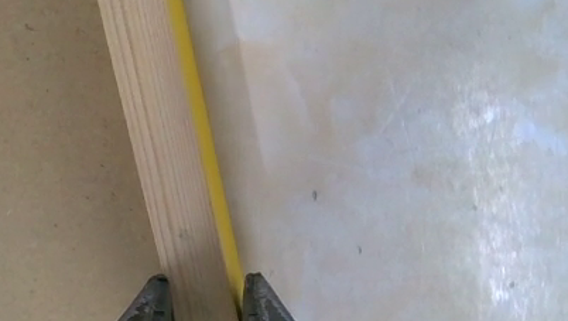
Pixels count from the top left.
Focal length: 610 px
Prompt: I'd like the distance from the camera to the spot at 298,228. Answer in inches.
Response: Depth: 6.1 inches.

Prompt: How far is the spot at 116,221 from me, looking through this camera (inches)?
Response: The camera is 5.9 inches from the spot at 116,221.

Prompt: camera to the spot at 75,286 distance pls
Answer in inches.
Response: It's roughly 6.0 inches from the lens.

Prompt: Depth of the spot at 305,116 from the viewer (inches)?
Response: About 6.0 inches.

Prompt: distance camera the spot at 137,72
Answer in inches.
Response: Close to 5.2 inches.

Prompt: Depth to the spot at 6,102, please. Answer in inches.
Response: About 5.7 inches from the camera.

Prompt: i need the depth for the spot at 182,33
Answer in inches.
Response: That's 5.5 inches.

